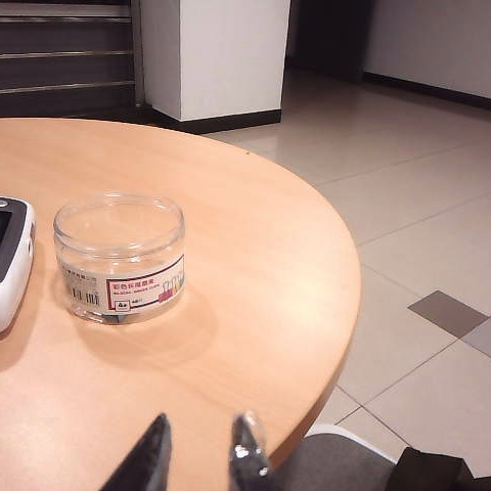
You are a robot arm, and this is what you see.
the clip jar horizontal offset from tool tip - left 0.089 meters
